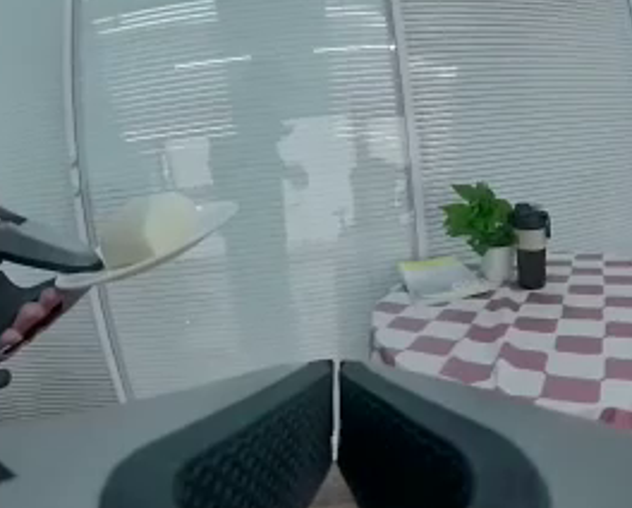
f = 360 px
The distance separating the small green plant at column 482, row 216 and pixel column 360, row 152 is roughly 444mm.
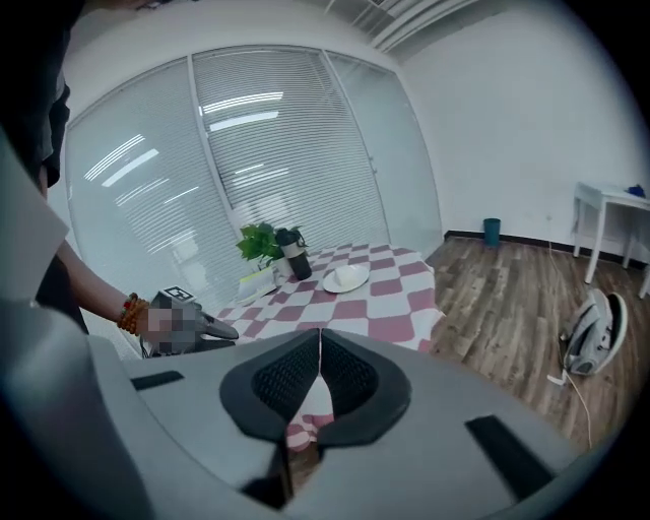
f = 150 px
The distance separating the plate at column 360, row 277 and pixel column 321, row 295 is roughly 132mm.
